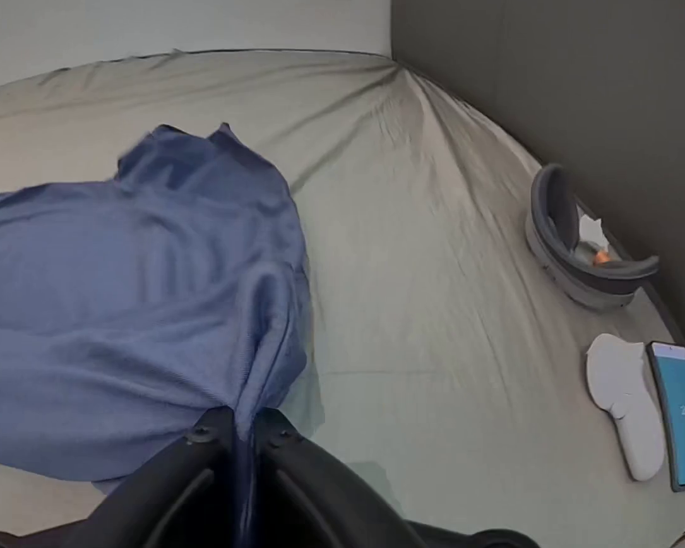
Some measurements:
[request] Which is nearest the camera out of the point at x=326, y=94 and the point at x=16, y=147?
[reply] The point at x=16, y=147
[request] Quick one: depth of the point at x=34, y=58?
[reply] 864 millimeters
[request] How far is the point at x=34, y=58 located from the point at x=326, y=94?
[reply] 1257 millimeters
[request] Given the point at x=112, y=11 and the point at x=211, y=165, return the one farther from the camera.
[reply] The point at x=112, y=11
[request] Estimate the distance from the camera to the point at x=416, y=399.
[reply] 243 millimeters
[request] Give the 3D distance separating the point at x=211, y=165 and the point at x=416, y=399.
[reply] 322 millimeters
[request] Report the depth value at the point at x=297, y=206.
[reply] 382 millimeters
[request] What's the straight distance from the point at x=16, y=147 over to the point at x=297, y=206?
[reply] 587 millimeters
